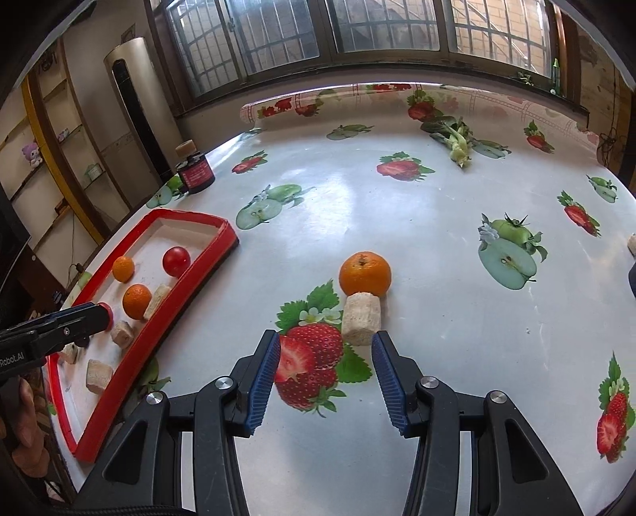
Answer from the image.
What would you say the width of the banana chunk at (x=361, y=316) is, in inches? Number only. 0.9
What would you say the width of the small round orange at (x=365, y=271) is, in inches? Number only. 1.4
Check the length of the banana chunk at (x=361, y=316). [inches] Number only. 1.3
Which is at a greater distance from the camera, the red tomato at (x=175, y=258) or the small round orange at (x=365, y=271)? red tomato
